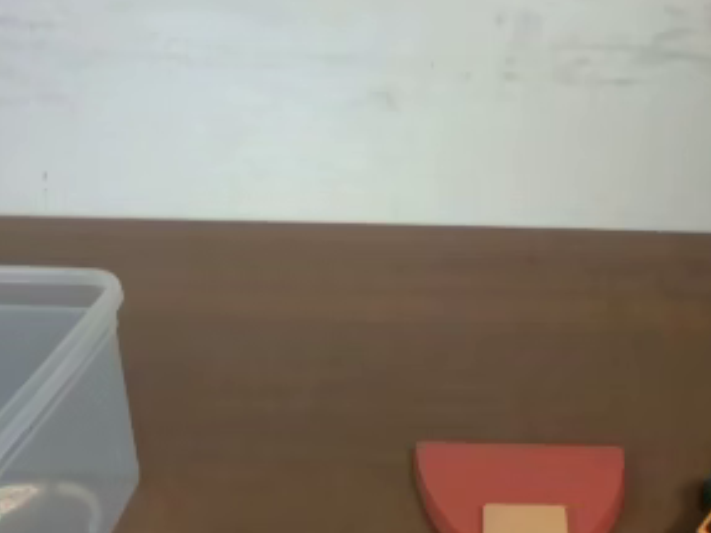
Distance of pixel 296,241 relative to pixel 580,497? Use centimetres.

34.2 cm.

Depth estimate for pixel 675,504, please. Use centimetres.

33.4 cm.

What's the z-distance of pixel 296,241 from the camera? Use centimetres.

62.0 cm.

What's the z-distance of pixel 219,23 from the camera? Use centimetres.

59.3 cm.

